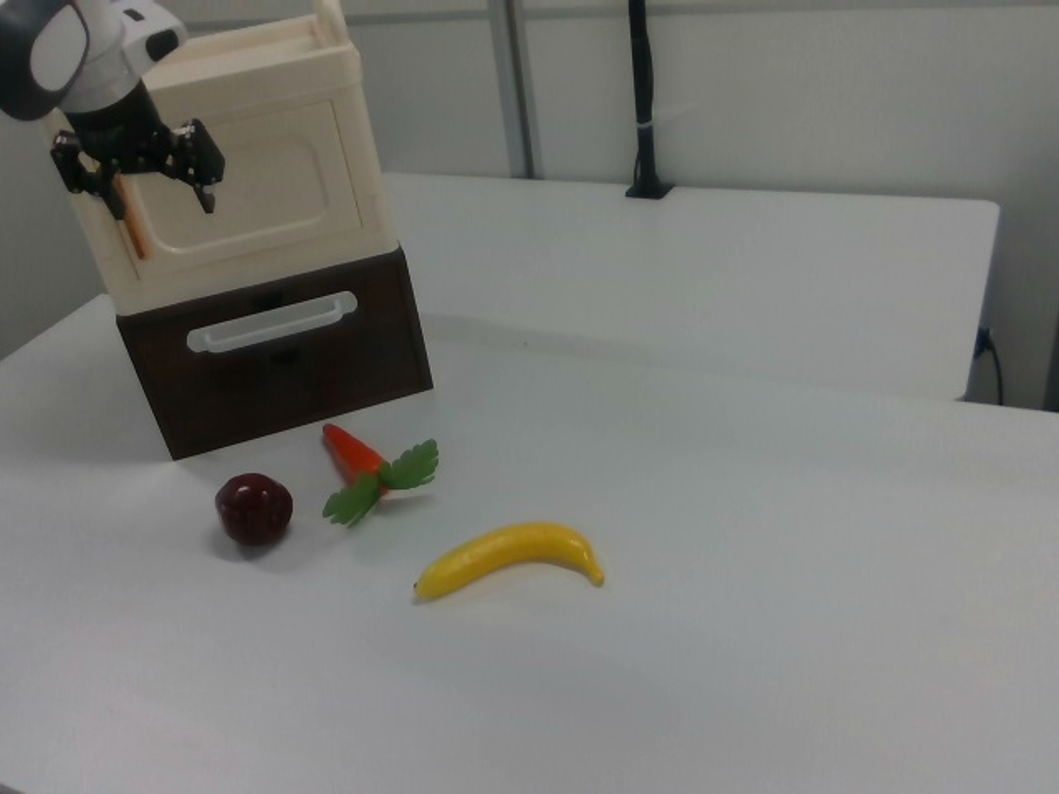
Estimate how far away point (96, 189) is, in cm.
99.1
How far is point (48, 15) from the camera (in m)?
0.743
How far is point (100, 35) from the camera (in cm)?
82.9
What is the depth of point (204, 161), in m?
0.966
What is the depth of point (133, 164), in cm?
96.6
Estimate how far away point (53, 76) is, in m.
0.758
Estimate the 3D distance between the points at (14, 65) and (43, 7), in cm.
5.2
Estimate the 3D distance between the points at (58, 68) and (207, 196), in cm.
25.9
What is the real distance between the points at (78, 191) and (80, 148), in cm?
5.3
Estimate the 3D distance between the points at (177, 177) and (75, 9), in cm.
22.4
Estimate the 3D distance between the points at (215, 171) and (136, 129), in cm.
8.9
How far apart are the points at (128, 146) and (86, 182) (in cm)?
10.4
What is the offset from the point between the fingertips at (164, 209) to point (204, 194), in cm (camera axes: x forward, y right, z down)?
-2.5, 4.9, -1.0
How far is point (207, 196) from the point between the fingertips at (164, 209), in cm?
5.7
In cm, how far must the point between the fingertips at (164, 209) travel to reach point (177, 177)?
7.1
